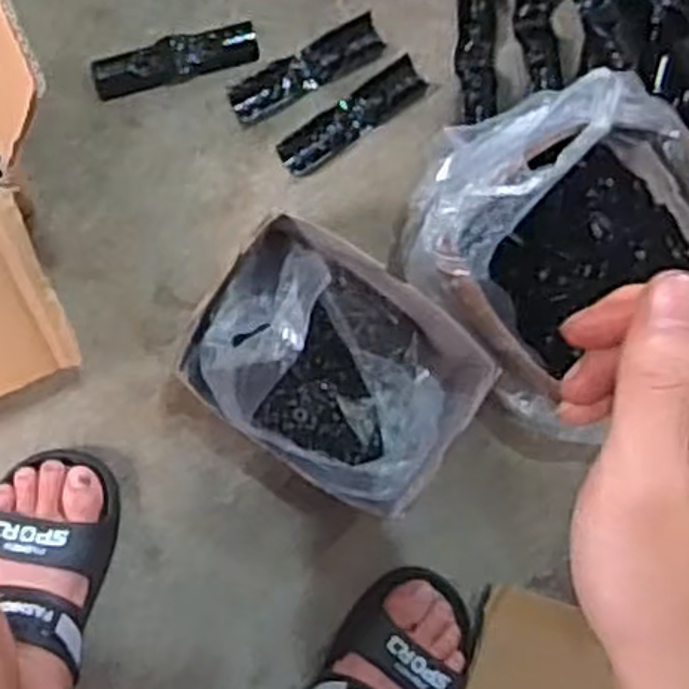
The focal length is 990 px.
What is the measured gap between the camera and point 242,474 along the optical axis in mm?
790

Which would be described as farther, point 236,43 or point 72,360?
point 236,43

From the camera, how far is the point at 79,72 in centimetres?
77.8

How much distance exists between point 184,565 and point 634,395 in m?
0.560

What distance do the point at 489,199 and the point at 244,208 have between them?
202 millimetres

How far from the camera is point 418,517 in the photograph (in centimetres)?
83.9

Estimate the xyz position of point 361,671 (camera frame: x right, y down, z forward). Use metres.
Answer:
(0.013, 0.253, 0.752)

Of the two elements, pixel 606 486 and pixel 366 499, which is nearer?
pixel 606 486

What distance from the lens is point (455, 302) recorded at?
73.7 cm

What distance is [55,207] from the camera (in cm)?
77.0

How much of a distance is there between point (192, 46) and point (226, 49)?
2.6cm

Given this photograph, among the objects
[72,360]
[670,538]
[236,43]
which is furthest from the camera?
[236,43]

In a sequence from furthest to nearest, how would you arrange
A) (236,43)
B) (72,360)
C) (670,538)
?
(236,43) > (72,360) > (670,538)

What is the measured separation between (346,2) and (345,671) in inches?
20.72

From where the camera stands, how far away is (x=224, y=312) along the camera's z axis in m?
0.713

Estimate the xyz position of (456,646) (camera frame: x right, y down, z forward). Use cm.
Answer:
(8.9, 24.2, 78.6)

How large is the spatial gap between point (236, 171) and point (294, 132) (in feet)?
0.181

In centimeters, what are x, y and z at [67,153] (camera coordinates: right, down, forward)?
(-21.9, -15.0, 77.2)

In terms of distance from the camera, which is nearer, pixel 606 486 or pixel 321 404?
pixel 606 486

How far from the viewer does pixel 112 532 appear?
2.495 ft

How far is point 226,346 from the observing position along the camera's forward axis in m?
0.683

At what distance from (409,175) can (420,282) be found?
0.349ft

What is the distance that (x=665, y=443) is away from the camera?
0.952 feet
